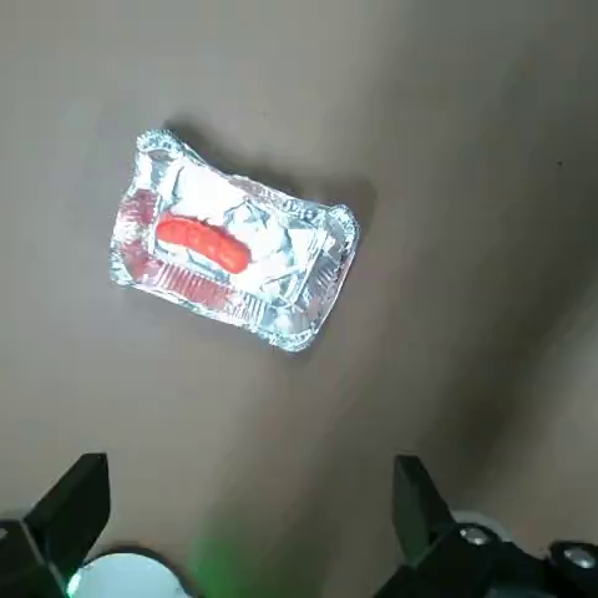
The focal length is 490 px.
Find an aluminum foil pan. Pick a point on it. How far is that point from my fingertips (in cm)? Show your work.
Where the fingertips would meet: pixel (254, 462), depth: about 15.6 cm
Aluminum foil pan: pixel (251, 256), depth: about 50.7 cm
Forward = object depth - fingertip depth = 50.7 - 15.6 = 35.1 cm
Right of the fingertips: about -2.2 cm
Down from the fingertips: about -10.3 cm
Straight-line distance = sqrt(forward^2 + right^2 + down^2) = sqrt(35.1^2 + (-2.2)^2 + (-10.3)^2) = 36.6 cm
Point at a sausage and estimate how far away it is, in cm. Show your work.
Location: (185, 231)
Opposite edges: (161, 221), (248, 261)
Span in pixels = sqrt((248 - 161)^2 + (261 - 221)^2) = 96 px
Physical span: about 9.7 cm
Distance from the camera = focal length * physical span / span in pixels = 490 * 9.7 / 96 = 49.5 cm
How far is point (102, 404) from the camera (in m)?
0.581
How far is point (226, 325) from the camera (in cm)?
54.6
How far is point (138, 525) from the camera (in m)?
0.642
